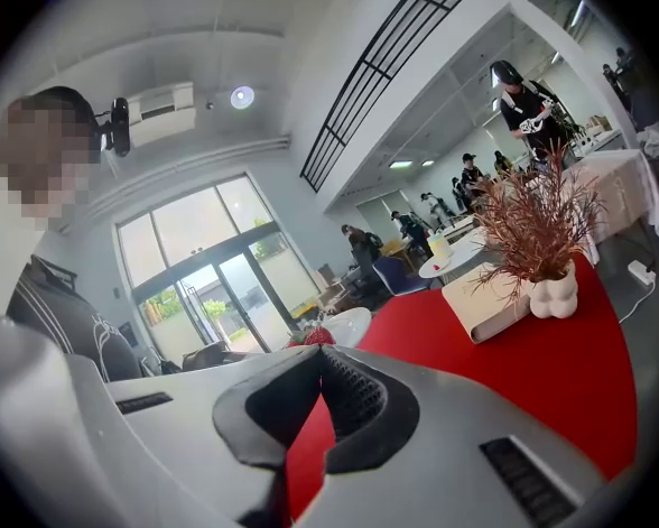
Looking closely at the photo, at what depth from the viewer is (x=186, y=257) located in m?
2.742

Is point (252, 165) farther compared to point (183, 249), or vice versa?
point (252, 165)

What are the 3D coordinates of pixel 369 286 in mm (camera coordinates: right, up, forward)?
(675, -379, 2814)

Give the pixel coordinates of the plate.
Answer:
[350,324]

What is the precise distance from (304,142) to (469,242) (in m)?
4.210

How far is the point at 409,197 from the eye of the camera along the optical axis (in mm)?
5158

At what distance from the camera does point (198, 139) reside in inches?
111.66

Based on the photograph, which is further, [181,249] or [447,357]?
[181,249]

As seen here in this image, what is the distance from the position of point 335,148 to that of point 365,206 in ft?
7.440

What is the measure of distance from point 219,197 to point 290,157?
2.261 metres

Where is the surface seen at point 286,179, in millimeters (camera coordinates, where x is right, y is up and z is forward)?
(-1095, 2163, 4006)

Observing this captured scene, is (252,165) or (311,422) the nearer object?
(311,422)

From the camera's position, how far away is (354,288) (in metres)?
2.932

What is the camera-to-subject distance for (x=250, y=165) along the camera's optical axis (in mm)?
3697

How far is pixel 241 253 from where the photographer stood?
10.811 feet

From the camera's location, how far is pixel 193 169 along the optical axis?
2.936 meters

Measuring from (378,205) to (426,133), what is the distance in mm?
2678

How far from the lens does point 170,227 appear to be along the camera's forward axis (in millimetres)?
2721
